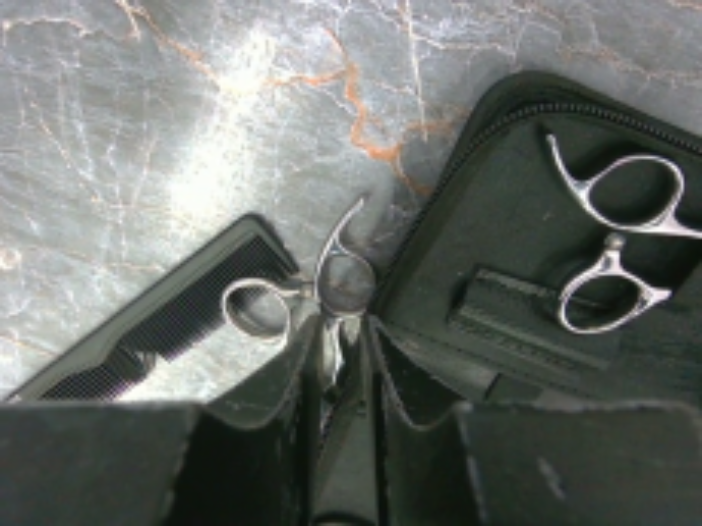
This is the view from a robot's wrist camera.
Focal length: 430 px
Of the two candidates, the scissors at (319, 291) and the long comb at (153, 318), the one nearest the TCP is the scissors.
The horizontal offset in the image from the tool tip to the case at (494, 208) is 0.046 m right.
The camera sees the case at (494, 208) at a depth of 0.129 m.
